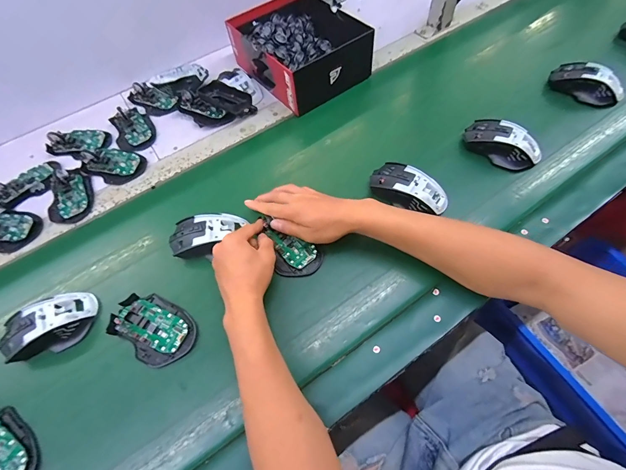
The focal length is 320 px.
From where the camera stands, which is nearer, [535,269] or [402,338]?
[535,269]

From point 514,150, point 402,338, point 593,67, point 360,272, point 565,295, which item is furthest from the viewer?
point 593,67

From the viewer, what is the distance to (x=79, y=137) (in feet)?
1.980

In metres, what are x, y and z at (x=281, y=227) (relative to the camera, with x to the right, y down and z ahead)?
(-0.044, -0.010, 0.444)

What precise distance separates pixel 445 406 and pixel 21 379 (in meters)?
0.578

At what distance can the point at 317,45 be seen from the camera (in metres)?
0.685

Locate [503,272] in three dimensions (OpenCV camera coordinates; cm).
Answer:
(21.6, 4.2, 36.1)

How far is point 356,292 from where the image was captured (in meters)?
0.423

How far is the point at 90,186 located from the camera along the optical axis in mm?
552

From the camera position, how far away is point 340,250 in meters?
0.448

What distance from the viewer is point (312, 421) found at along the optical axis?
325 millimetres

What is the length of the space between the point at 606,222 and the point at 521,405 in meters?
0.912

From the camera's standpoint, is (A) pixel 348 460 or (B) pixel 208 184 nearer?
(A) pixel 348 460

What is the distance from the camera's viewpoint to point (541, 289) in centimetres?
33.8

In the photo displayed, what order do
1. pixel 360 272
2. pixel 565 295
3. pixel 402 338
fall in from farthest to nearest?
pixel 360 272
pixel 402 338
pixel 565 295

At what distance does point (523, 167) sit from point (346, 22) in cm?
42.0

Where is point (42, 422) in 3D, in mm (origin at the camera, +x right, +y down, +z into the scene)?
(-317, 219, 372)

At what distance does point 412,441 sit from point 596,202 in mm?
438

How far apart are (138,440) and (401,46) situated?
803 millimetres

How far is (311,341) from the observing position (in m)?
0.393

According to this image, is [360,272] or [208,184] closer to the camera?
[360,272]

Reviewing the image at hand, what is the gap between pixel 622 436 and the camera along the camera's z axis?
0.695 m

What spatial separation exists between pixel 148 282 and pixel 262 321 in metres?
0.202
